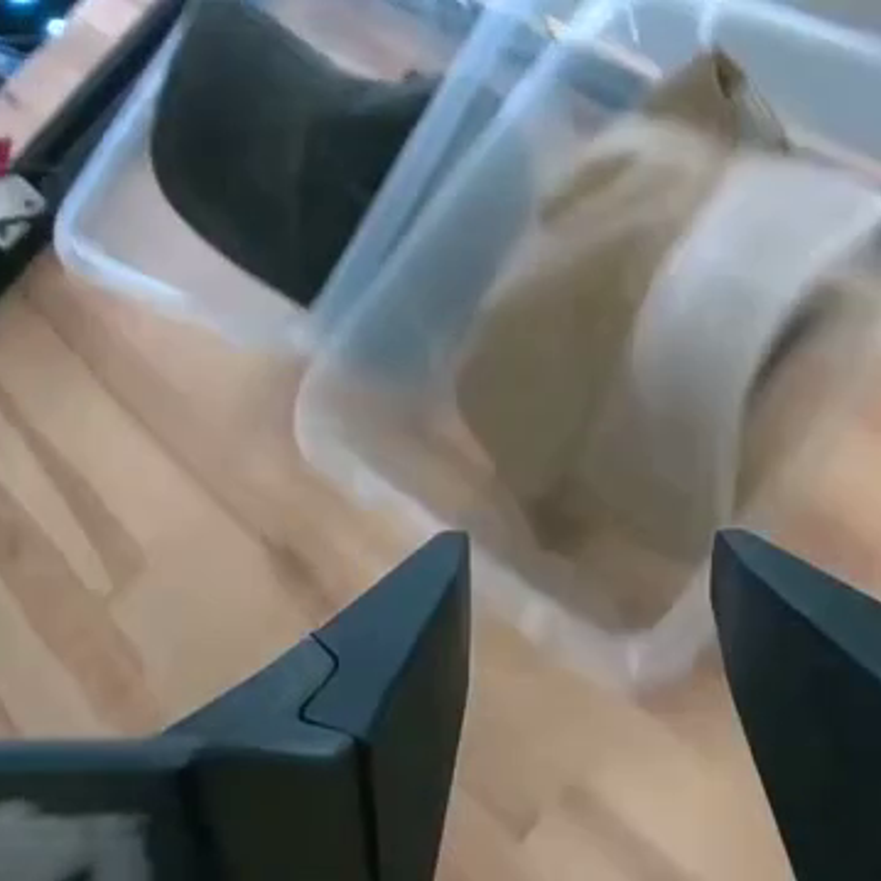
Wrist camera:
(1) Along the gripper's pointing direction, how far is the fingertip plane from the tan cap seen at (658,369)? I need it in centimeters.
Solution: ~17.6 centimeters
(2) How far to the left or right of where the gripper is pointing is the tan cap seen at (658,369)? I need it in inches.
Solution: 1.3 inches right
